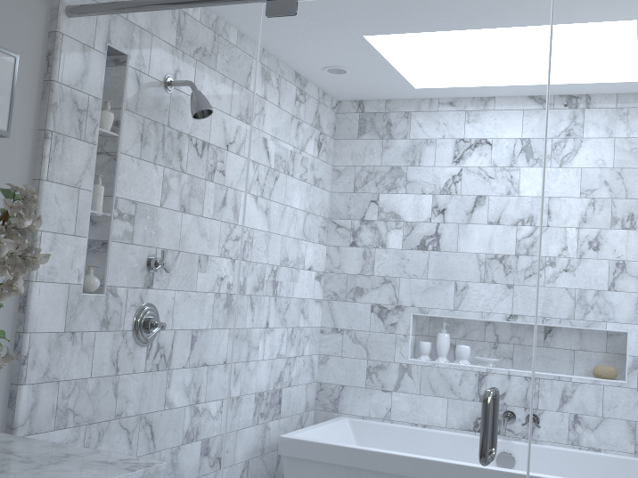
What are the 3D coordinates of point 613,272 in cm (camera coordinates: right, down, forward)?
(227, 26, 608)

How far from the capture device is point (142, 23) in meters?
6.57

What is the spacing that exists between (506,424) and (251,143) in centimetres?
297

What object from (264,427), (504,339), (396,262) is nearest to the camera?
(264,427)

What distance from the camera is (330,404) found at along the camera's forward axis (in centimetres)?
609

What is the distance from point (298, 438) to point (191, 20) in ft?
11.9

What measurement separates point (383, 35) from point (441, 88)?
2.31 feet

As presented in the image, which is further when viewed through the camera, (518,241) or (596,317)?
(518,241)

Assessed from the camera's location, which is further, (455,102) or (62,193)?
(455,102)

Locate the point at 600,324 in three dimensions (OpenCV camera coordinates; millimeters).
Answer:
(2099, 638, 5898)

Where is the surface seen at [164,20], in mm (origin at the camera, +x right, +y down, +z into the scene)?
(-1303, -1849, 6641)

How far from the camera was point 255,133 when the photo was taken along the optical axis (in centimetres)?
659

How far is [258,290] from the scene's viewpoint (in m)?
5.98

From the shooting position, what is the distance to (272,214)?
6373 millimetres

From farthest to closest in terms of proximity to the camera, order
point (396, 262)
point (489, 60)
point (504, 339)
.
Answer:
point (489, 60), point (396, 262), point (504, 339)

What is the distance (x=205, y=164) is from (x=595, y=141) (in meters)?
3.26

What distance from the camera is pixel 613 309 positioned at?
5941 mm

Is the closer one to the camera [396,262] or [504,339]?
[504,339]

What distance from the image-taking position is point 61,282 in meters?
5.38

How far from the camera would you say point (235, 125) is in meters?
6.50

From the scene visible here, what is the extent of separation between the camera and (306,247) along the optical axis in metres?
6.55

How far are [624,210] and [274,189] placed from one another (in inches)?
111

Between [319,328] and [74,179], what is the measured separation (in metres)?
2.23
